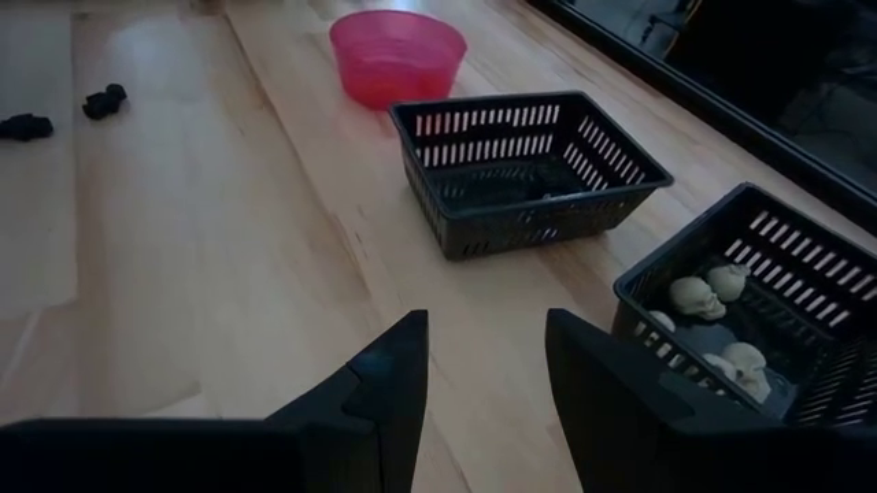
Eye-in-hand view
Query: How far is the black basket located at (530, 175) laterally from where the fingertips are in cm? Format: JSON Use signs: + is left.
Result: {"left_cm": -5.6}
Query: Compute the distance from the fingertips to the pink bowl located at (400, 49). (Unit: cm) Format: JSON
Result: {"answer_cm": 38.8}
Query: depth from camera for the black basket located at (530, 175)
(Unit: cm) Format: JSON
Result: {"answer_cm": 34.2}
